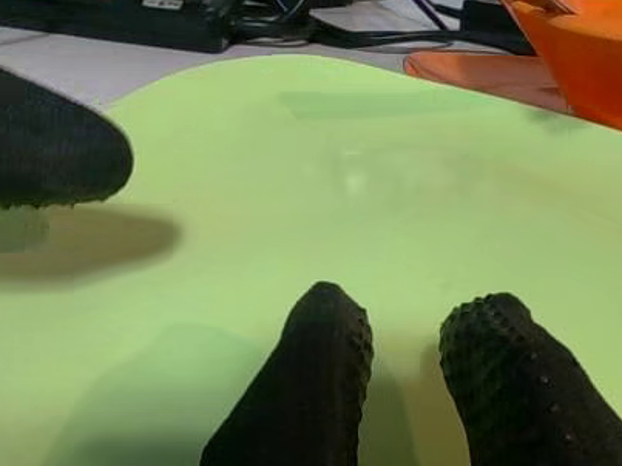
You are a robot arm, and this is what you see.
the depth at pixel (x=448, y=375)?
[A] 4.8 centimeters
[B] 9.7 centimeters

B

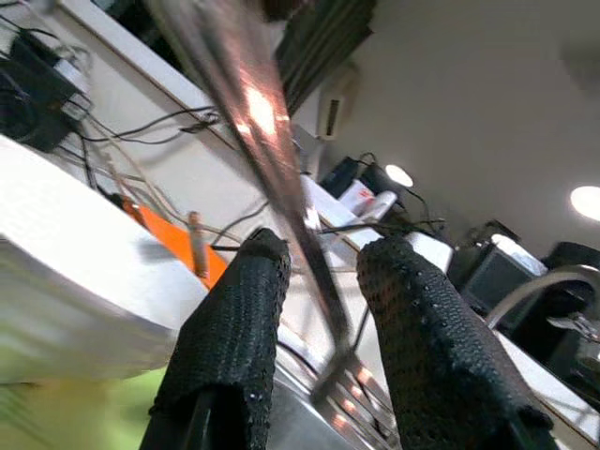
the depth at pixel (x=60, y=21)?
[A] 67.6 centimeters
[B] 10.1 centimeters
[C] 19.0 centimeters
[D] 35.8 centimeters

A

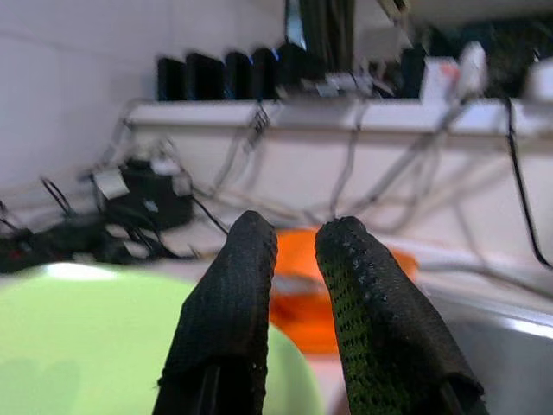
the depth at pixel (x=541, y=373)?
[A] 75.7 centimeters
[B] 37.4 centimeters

B

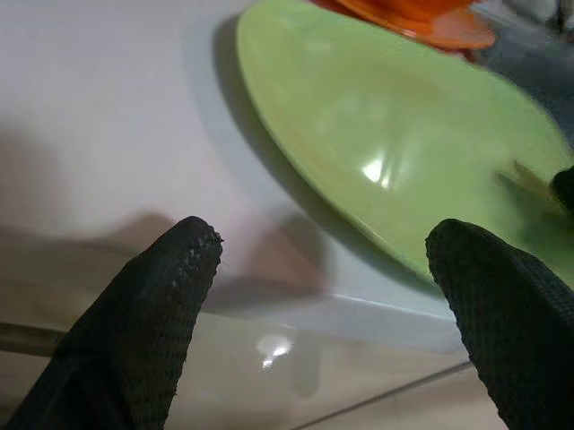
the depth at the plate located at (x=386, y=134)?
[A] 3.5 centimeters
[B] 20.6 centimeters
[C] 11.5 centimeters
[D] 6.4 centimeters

B

